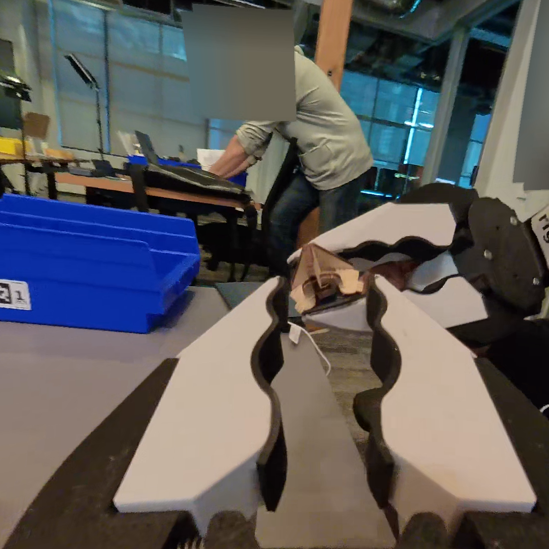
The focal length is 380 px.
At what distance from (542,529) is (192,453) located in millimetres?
60

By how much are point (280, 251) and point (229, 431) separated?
84.73 inches

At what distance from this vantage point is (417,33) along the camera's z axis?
12.979 ft

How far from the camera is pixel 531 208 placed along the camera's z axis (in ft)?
8.857

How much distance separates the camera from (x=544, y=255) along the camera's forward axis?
0.695ft

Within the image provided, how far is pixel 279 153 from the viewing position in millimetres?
3626

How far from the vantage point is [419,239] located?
0.616 feet

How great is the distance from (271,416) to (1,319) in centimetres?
44.7

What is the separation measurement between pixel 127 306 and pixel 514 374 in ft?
1.282

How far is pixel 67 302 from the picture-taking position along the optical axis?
16.70 inches

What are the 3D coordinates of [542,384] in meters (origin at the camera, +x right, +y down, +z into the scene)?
(0.247, 0.102, 0.308)

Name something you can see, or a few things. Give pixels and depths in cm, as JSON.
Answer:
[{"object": "grey worktop", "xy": [0, 381], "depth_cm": 32.6}, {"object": "blue bin", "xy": [24, 252], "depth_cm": 40.7}]

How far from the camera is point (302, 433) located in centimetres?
28.3

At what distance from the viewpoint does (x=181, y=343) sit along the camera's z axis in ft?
1.380

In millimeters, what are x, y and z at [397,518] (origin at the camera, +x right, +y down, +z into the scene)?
(77, 152, 210)
